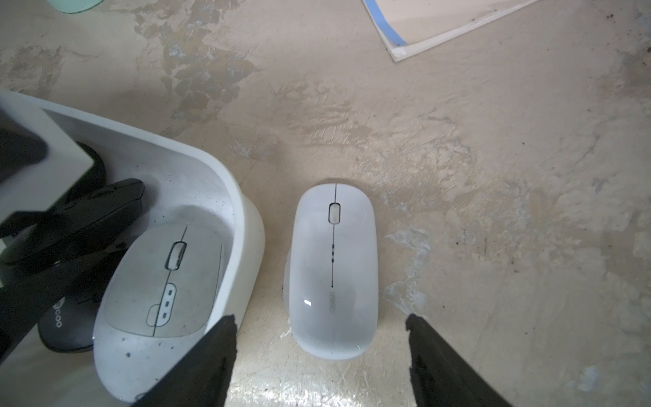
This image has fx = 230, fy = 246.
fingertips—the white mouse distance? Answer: 5.0 centimeters
